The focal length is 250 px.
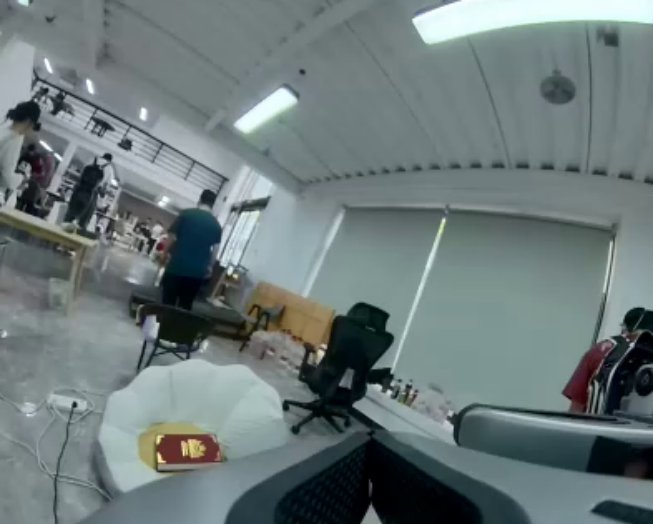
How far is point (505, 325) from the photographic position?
1822mm

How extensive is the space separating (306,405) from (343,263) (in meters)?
2.04

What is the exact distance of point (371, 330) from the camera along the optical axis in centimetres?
179.3

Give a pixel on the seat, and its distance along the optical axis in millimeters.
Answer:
[210,395], 1171 millimeters

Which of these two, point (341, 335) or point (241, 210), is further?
point (241, 210)

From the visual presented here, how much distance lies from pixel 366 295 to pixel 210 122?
323.9 cm

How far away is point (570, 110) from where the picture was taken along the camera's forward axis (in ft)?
3.85

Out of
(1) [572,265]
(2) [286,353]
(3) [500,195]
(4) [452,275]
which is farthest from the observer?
(2) [286,353]

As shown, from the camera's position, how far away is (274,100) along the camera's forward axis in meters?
2.19

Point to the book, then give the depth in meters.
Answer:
[190, 449], 0.838 meters

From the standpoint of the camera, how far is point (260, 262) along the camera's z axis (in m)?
4.85

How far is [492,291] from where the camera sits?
2.03 meters

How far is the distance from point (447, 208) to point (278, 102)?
2098 mm

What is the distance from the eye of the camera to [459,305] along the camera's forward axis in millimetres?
2214

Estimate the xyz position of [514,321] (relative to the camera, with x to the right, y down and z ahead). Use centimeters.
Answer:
(164.0, 48.6, 177.9)

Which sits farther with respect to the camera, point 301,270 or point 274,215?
point 274,215

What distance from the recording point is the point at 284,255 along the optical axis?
4387 mm

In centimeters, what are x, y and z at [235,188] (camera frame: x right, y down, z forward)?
(-232.8, -187.8, 638.0)

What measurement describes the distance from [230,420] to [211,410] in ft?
0.40
